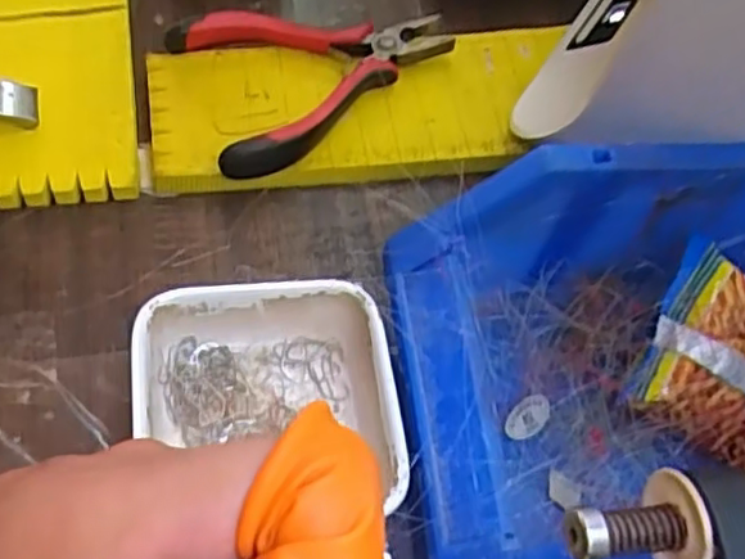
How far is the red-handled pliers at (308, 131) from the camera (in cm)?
33.0
